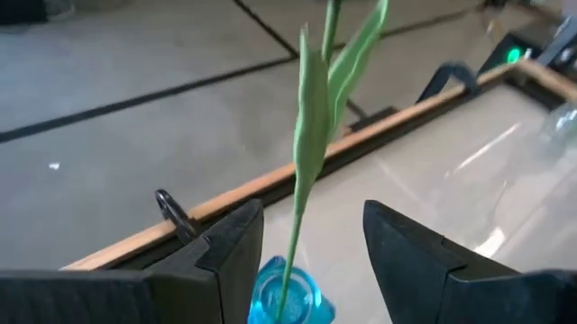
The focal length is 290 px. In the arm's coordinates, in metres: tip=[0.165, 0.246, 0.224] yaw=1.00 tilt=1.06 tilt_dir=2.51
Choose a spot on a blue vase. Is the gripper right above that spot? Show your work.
Blue vase: pixel (309, 310)
Spot straight below the gripper: (288, 304)
Gap right in the image ≈ 0.014 m
Gap up in the image ≈ -0.004 m
Image right, in the arm's axes = (cos(yaw), sin(yaw)) = (cos(1.00), sin(1.00)) = (0.540, 0.841)
Image up, in the arm's axes = (-sin(yaw), cos(yaw)) = (-0.841, 0.540)
Move = gap right · image right + gap up · image up = 0.014 · (0.540, 0.841) + (-0.004) · (-0.841, 0.540) = (0.011, 0.010) m
New position = tip + move = (0.165, 0.246) + (0.011, 0.010) = (0.176, 0.256) m
Length of the move = √(0.011² + 0.010²) = 0.015 m
Lined up (within 0.02 m)? 0.015 < 0.02, so yes
